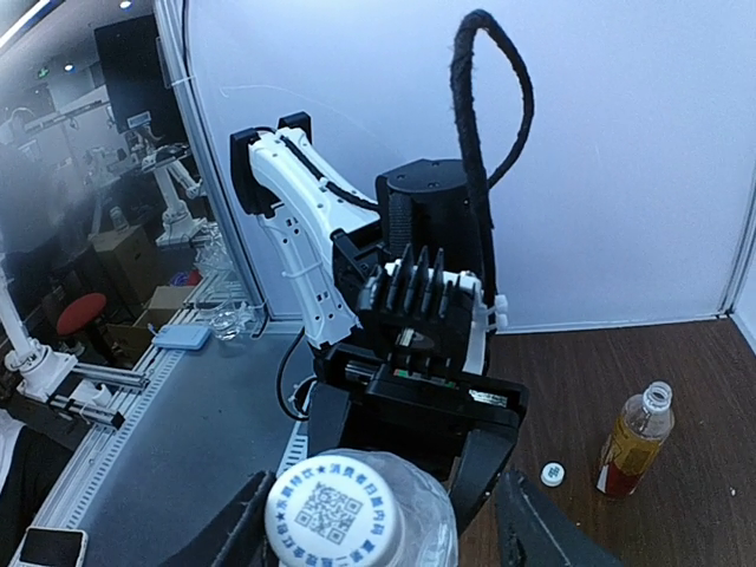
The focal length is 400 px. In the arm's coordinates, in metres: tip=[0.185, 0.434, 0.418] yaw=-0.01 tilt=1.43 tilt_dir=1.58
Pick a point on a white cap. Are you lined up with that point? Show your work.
White cap: at (332, 508)
Going straight down, the gripper lands at: (390, 495)
Gap right in the picture: about -0.010 m
Gap up in the picture: about -0.012 m
Picture right, in the arm's axes = (cos(yaw), sin(yaw)) = (cos(-0.01), sin(-0.01)) = (1.000, -0.010)
Picture up, in the arm's axes = (-sin(yaw), cos(yaw)) = (0.010, 1.000)
Move = gap right * picture right + gap up * picture up = -0.010 * (1.000, -0.010) + (-0.012) * (0.010, 1.000) = (-0.010, -0.012) m
New position = tip + move = (0.185, 0.434) + (-0.010, -0.012) = (0.175, 0.422) m
Distance to move = sqrt((-0.010)^2 + (-0.012)^2) = 0.016 m
Lined up (within 0.02 m)? 0.016 < 0.02, so yes
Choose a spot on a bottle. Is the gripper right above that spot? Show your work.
Bottle: at (644, 424)
Going straight down, the gripper lands at: (390, 495)
Gap right in the picture: about 0.237 m
Gap up in the picture: about 0.159 m
Picture right, in the arm's axes = (cos(yaw), sin(yaw)) = (cos(-0.01), sin(-0.01)) = (1.000, -0.010)
Picture up, in the arm's axes = (-sin(yaw), cos(yaw)) = (0.010, 1.000)
Move = gap right * picture right + gap up * picture up = 0.237 * (1.000, -0.010) + 0.159 * (0.010, 1.000) = (0.239, 0.157) m
New position = tip + move = (0.185, 0.434) + (0.239, 0.157) = (0.424, 0.591) m
Distance to move = sqrt(0.239^2 + 0.157^2) = 0.286 m
Lined up (within 0.02 m)? 0.286 >= 0.02, so no
